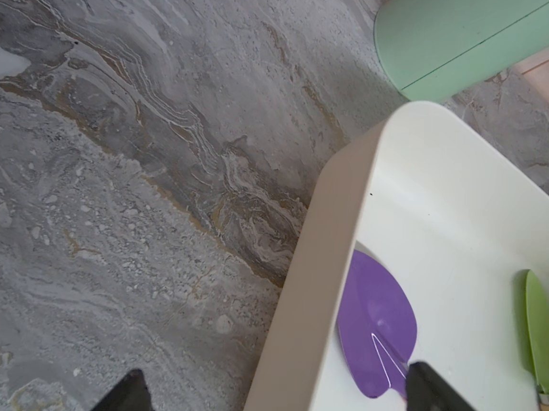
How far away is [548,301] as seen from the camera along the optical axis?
31.4 cm

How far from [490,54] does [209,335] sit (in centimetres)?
25.8

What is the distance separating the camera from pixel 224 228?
0.20 m

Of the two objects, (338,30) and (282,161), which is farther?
(338,30)

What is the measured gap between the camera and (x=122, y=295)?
0.17 meters

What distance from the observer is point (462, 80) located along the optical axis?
251 mm

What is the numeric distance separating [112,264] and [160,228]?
0.03m

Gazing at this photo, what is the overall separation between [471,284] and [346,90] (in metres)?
0.19

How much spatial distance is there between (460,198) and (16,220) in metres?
0.28

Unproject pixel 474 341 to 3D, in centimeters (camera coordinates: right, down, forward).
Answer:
(17.0, 10.8, 27.3)

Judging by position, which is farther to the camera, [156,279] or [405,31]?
[405,31]

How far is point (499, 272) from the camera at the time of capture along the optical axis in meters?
0.30

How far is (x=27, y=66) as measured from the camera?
0.17m

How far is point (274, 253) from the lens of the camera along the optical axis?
21.3 centimetres

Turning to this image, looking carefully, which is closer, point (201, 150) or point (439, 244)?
point (201, 150)

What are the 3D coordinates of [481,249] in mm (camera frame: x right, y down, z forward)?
(186, 37, 285)

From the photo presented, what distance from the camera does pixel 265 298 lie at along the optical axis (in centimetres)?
20.6

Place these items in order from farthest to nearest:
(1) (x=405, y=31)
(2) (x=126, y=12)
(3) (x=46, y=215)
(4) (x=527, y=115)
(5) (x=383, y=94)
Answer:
1. (4) (x=527, y=115)
2. (5) (x=383, y=94)
3. (1) (x=405, y=31)
4. (2) (x=126, y=12)
5. (3) (x=46, y=215)

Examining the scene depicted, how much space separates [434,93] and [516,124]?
167 millimetres

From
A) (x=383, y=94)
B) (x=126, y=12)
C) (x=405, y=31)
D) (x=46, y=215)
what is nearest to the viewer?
(x=46, y=215)

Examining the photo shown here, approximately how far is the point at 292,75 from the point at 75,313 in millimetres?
197

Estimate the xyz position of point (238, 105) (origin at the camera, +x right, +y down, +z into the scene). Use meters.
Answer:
(-0.025, -0.064, 0.218)

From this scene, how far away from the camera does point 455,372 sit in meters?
0.26
